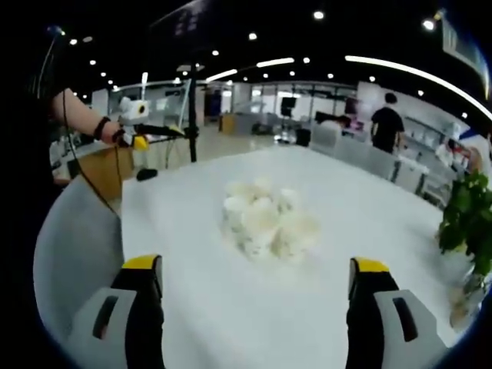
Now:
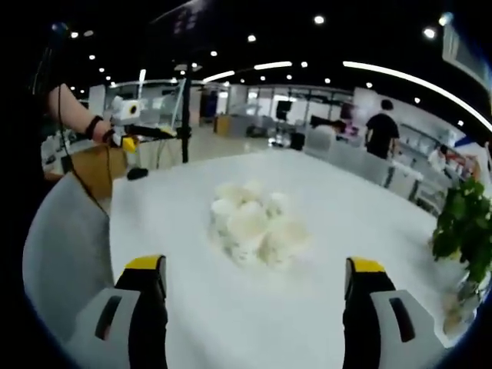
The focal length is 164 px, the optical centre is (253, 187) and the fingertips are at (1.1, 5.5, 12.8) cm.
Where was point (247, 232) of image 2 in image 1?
[259, 227]
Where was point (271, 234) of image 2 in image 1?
[283, 229]
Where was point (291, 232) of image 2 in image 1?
[302, 226]
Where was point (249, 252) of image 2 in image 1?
[262, 246]
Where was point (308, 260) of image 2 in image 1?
[317, 255]
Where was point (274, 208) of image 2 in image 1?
[285, 204]
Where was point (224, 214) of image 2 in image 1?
[237, 210]
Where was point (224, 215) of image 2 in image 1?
[237, 212]
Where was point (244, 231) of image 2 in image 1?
[257, 226]
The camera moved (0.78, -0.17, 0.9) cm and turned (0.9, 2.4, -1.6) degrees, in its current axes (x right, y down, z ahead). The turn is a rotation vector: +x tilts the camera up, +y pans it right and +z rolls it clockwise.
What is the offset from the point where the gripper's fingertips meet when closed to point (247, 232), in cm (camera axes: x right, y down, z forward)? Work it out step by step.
Same point in image 1: (259, 227)
Lens distortion: small
Corrected for the turn = (259, 227) rotated by (-0.9, -2.4, 1.6) degrees = (251, 230)
Disparity in x = 251 - 247 = 4 px, too small to triangulate
Depth by eye ≈ 25.8 cm
Right of the camera ≈ -1.1 cm
Down from the camera ≈ 7.4 cm
From the fingertips = (right, down, depth) - fingertips = (-1.1, 7.4, 25.8) - (1.1, 5.5, 12.8) = (-2.2, 1.9, 13.0) cm
Between the fingers? no
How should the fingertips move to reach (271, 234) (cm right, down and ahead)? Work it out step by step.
Same point in image 1: (283, 229)
Lens distortion: small
Corrected for the turn = (283, 229) rotated by (-0.9, -2.4, 1.6) degrees = (275, 232)
Disparity in x = 275 - 271 = 4 px, too small to triangulate
Depth by eye ≈ 25.2 cm
Right of the camera ≈ 2.8 cm
Down from the camera ≈ 7.6 cm
From the fingertips = (right, down, depth) - fingertips = (2.8, 7.6, 25.2) - (1.1, 5.5, 12.8) = (1.7, 2.1, 12.4) cm
Between the fingers? no
